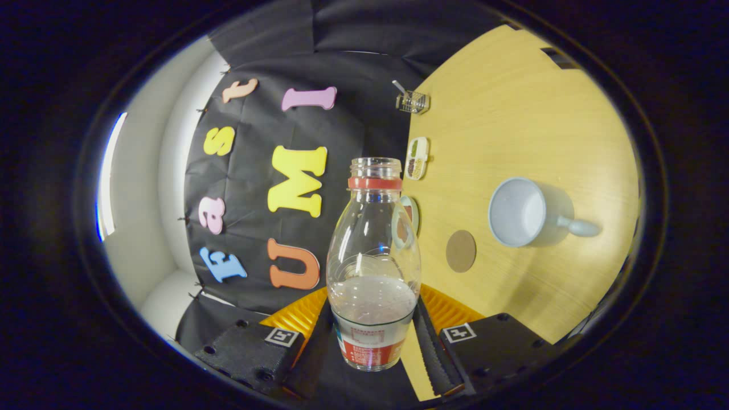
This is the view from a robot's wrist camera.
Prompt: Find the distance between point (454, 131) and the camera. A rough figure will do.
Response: It's about 43 cm away.

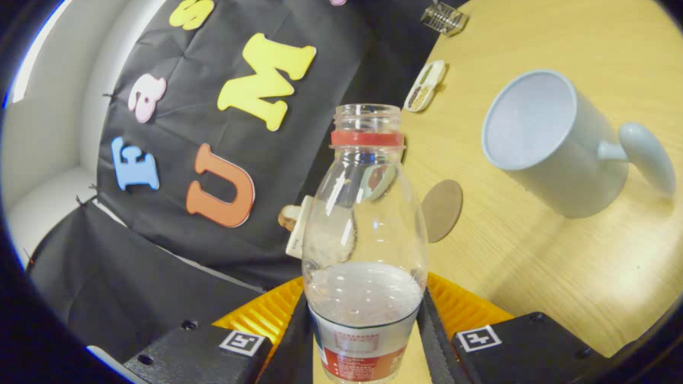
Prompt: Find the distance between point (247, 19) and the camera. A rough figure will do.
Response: It's about 66 cm away.

